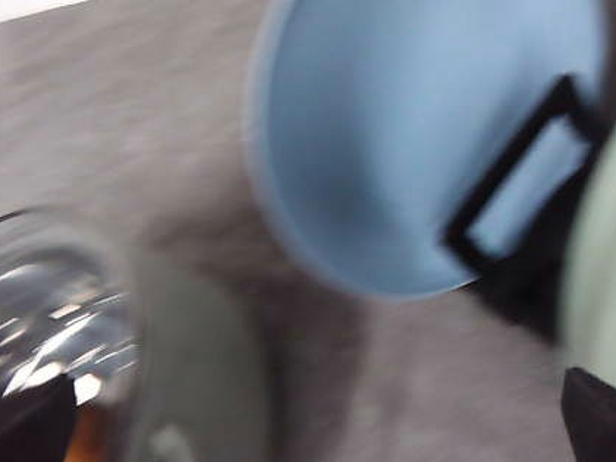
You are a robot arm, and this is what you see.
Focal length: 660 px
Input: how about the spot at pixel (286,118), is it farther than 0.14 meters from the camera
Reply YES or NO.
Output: YES
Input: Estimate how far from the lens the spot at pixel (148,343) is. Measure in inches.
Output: about 12 inches
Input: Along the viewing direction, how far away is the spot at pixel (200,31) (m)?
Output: about 0.65 meters
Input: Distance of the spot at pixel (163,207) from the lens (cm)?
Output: about 57 centimeters
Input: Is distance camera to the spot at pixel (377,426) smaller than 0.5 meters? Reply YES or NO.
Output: YES
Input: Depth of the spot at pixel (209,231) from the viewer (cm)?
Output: about 52 centimeters
